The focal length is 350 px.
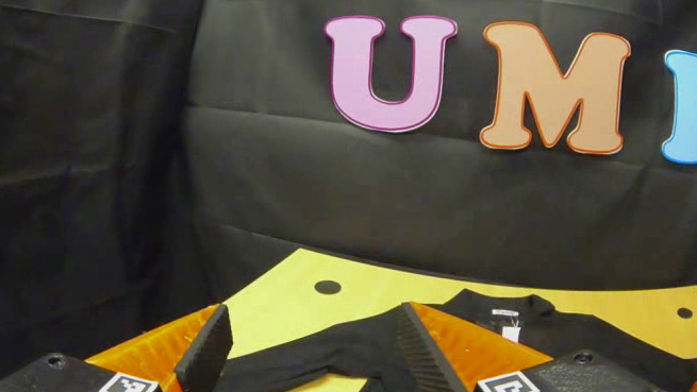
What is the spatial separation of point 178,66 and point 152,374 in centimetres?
98.1

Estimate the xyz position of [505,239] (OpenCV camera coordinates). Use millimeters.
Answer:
(369, 127, 730)

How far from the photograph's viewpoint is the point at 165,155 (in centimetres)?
84.6

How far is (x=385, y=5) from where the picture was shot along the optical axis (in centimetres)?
69.4

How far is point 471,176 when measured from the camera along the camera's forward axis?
720mm

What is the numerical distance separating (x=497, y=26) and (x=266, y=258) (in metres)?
0.929

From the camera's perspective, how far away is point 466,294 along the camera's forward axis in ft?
1.977

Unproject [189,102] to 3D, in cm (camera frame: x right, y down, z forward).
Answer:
(-51.0, -33.0, 95.8)

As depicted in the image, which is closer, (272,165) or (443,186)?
(443,186)

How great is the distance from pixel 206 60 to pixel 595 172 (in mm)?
1144

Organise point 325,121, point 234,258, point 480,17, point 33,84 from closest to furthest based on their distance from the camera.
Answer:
1. point 33,84
2. point 480,17
3. point 325,121
4. point 234,258

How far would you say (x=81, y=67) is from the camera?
505 mm

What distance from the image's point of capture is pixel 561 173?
0.644 m

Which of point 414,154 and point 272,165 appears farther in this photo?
point 272,165

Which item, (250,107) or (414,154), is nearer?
(414,154)

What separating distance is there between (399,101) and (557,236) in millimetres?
525

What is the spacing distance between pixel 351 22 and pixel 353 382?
0.845 m

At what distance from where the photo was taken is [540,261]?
71.3cm

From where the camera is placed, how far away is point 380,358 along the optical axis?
45.8 centimetres

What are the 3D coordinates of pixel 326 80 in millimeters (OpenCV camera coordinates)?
(-54, -330, 803)

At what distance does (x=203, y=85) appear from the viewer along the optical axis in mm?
944

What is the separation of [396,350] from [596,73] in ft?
2.395

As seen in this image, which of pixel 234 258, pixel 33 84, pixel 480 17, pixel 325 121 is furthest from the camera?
pixel 234 258
